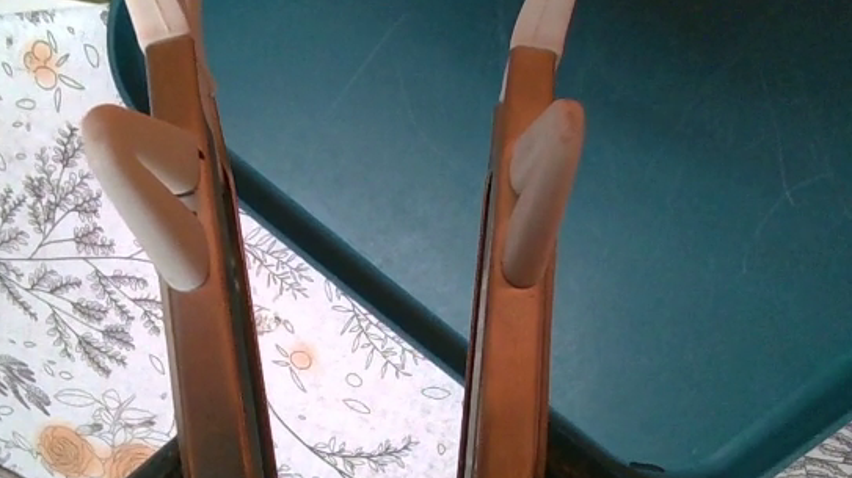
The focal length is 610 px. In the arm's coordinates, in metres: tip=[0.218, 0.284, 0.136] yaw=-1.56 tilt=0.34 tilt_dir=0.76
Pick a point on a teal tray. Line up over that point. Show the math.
Teal tray: at (699, 181)
Spot straight below the gripper: (443, 265)
Gap right in the image ~ 0.077 m
Gap up in the image ~ 0.030 m
Image right, in the arm's axes = (cos(yaw), sin(yaw)) = (cos(-1.56), sin(-1.56)) = (0.011, -1.000)
Image up, in the arm's axes = (-sin(yaw), cos(yaw)) = (1.000, 0.011)
Move = gap right * image right + gap up * image up = 0.077 * (0.011, -1.000) + 0.030 * (1.000, 0.011) = (0.031, -0.077) m
Target = tip + move = (0.218, 0.284) + (0.031, -0.077) = (0.249, 0.207) m
Distance to move = sqrt(0.031**2 + (-0.077)**2) = 0.083 m
Lined up before moving (within 0.02 m)? 0.083 >= 0.02, so no
